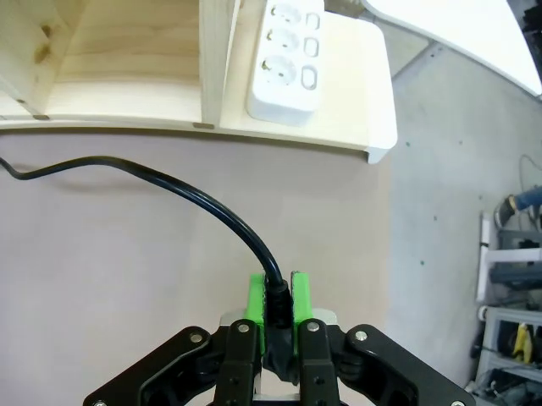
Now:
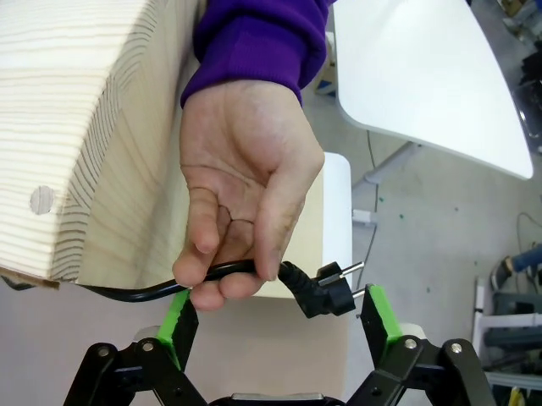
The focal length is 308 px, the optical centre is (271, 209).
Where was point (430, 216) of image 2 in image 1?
[436, 147]
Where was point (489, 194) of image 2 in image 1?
[492, 132]
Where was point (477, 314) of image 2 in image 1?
[483, 248]
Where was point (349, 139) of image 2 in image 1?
hidden
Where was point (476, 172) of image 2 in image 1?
[479, 109]
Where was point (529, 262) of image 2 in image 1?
[532, 201]
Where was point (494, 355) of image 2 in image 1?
[499, 293]
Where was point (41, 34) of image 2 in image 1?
out of view
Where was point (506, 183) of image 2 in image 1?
[509, 124]
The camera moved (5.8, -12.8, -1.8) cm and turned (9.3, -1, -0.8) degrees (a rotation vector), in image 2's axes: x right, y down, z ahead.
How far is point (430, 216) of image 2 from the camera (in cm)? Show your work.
In image 1: (436, 147)
Lens distortion: too large to triangulate
Estimated depth ≈ 156.2 cm
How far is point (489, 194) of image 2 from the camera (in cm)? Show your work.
In image 1: (492, 132)
Lens distortion: too large to triangulate
Estimated depth ≈ 171.4 cm
